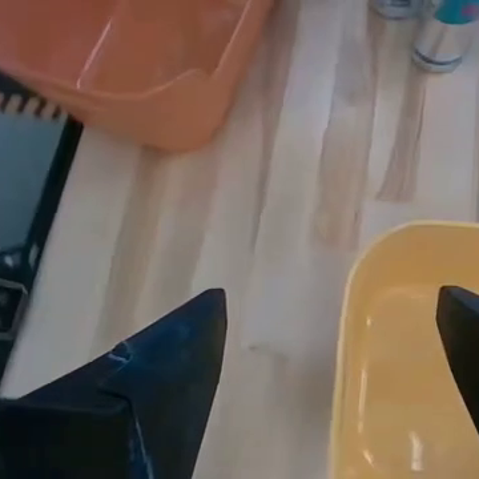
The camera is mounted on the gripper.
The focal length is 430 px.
### How far ahead along the tool axis is the orange bin at (137, 61) from the TCP, in cm? Leave out the unit.
36.7

### Is the silver-blue soda can at (445, 35) positioned less than 80 centimeters from the arm's fingertips? (yes/no)
yes

### Determine the left-right offset of the orange bin at (137, 61) from the fingertips. Use cm.
17.5 to the left

